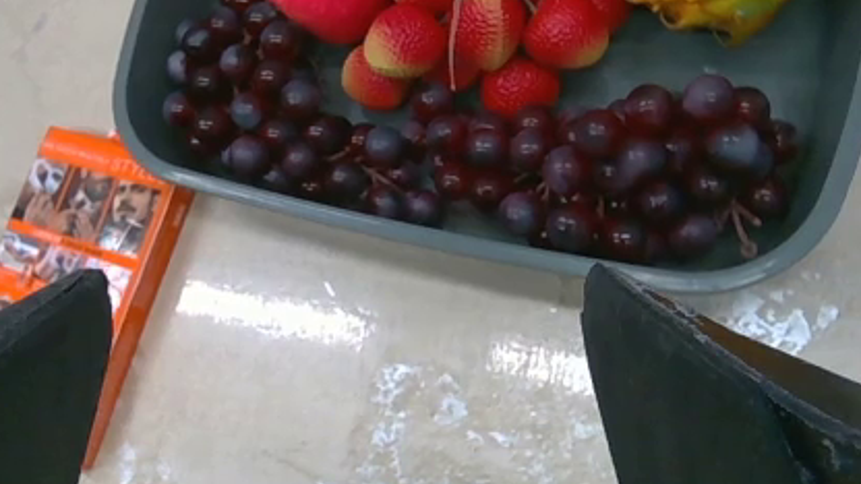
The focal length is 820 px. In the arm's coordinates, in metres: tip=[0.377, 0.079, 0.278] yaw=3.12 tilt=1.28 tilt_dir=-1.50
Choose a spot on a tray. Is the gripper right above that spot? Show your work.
Tray: at (158, 73)
Going straight down, the gripper lands at: (521, 425)
Gap right in the picture ≈ -0.177 m
Gap up in the picture ≈ 0.189 m
Picture right, in the arm's axes = (cos(yaw), sin(yaw)) = (cos(3.12), sin(3.12)) = (-1.000, 0.022)
Picture up, in the arm's axes = (-sin(yaw), cos(yaw)) = (-0.022, -1.000)
Move = gap right × picture right + gap up × picture up = -0.177 × (-1.000, 0.022) + 0.189 × (-0.022, -1.000) = (0.173, -0.193) m
Target = tip + move = (0.377, 0.079) + (0.173, -0.193) = (0.550, -0.114) m
Length of the move = √(0.173² + (-0.193)²) = 0.259 m
Lined up (within 0.02 m)? 0.259 ≥ 0.02, so no
